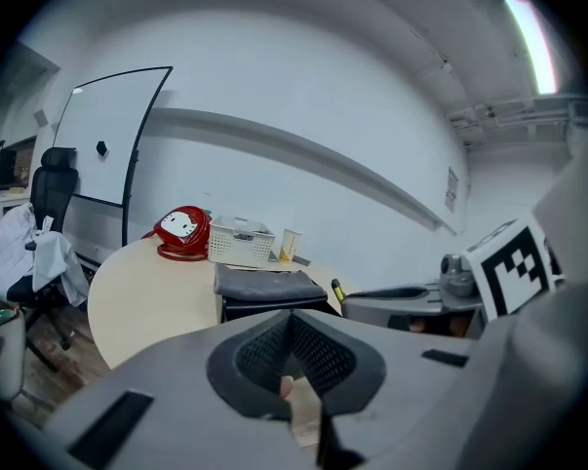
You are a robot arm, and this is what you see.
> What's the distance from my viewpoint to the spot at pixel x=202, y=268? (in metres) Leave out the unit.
0.430
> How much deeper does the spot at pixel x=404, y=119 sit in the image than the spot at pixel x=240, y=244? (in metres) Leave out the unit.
0.487
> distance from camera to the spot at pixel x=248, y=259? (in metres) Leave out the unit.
0.530
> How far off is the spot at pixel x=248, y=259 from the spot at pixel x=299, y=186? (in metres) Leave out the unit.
0.715
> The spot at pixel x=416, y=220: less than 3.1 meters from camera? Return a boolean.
true
